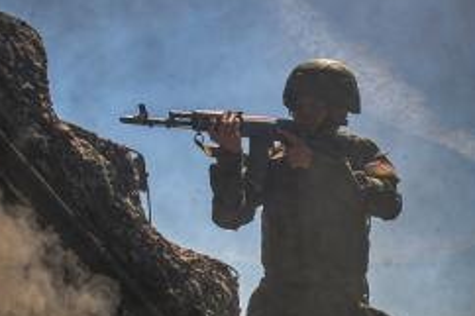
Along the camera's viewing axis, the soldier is 11 feet out.
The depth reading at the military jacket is 12 feet.
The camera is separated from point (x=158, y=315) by 6 feet.
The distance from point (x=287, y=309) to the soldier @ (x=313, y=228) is 1 foot.
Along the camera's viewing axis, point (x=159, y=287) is 6 feet out.
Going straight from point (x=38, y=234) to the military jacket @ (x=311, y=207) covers 6 feet.
